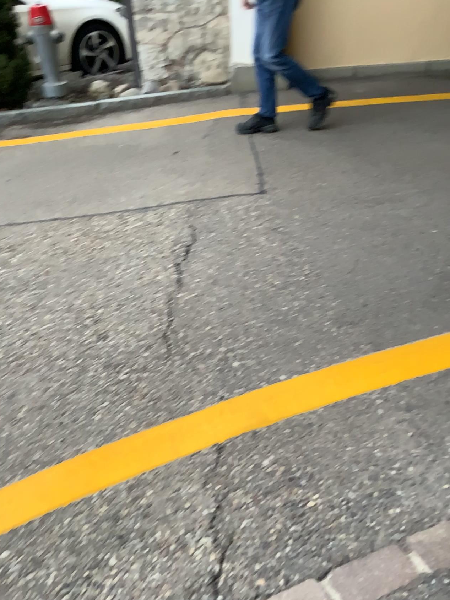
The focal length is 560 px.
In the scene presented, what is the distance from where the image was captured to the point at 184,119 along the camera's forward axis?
4.55 metres

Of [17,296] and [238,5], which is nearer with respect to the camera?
[17,296]

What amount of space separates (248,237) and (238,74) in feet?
8.94

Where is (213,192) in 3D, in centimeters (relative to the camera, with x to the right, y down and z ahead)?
(-6, -62, 322)

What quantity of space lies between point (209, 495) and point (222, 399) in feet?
1.21

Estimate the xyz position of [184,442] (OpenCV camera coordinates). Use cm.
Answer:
(-12, 43, 170)

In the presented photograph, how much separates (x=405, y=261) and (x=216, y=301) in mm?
834

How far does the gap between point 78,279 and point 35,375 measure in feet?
2.11

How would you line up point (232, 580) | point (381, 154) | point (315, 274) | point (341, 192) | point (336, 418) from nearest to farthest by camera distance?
1. point (232, 580)
2. point (336, 418)
3. point (315, 274)
4. point (341, 192)
5. point (381, 154)

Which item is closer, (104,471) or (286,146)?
(104,471)

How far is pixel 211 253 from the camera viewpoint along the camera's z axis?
262cm

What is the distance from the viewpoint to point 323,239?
2637 mm

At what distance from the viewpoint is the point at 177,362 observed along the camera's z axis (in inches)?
79.4

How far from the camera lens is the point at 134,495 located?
156 cm

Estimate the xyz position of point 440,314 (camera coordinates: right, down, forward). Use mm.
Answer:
(790, 53, 2076)

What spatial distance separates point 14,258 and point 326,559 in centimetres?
214

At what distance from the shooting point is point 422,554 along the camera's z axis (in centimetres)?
133

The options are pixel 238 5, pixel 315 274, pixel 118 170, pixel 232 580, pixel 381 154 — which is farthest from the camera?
pixel 238 5

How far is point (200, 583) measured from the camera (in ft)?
4.38

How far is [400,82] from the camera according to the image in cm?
491

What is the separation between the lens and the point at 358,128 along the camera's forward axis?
398 centimetres

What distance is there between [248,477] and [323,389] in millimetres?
413

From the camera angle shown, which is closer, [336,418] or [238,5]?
[336,418]
